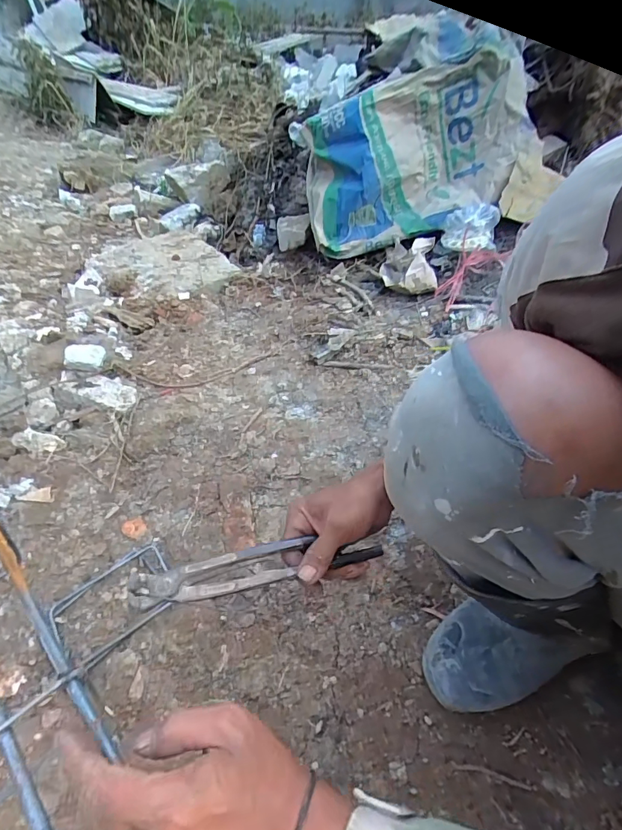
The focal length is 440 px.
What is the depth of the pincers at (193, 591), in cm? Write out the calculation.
Endpoints: (129, 602), (380, 546)
Physical size ≈ 24.8 cm
Size in the image = √((380 - 129)² + (602 - 546)²) = 257 px
Distance from the camera = focal length × physical size / size in the image = 440 × 24.8 / 257 = 42.5 cm
